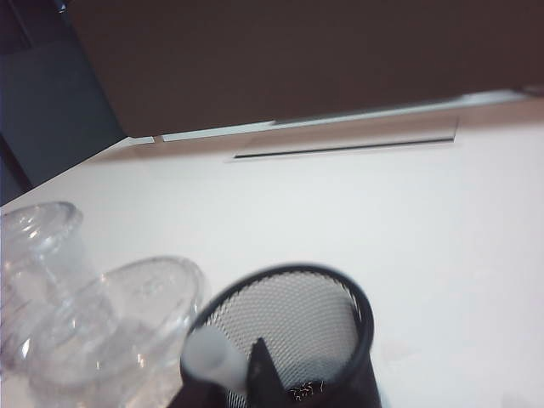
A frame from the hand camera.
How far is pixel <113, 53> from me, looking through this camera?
I'd estimate 87.3cm.
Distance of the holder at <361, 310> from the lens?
Looks like 18.2cm.
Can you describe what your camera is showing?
A black mesh holder stands beside clear, rounded containers on a white surface, with a dark brown panel above.
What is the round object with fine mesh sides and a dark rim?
A mesh pen holder
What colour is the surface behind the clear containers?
White
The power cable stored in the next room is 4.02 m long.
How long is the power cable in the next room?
The power cable is 4.02 m long.
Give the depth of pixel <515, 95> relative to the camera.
The camera is 60.4cm from pixel <515, 95>.
